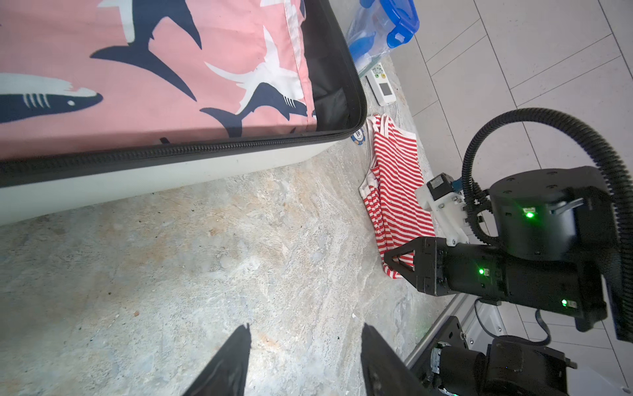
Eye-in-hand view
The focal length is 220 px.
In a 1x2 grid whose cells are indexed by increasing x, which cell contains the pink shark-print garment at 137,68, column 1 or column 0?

column 0

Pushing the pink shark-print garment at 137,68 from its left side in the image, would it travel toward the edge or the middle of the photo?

the middle

